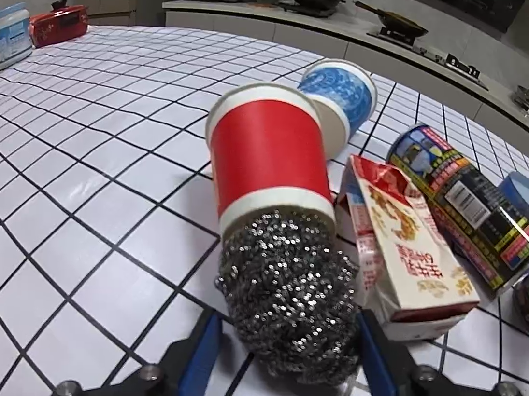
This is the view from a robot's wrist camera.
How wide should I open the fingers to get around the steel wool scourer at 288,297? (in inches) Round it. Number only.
2
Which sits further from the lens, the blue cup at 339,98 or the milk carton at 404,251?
blue cup
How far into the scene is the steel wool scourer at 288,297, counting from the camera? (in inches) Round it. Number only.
4
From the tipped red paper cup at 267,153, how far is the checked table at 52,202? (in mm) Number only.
150
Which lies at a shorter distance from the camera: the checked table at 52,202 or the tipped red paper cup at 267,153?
tipped red paper cup
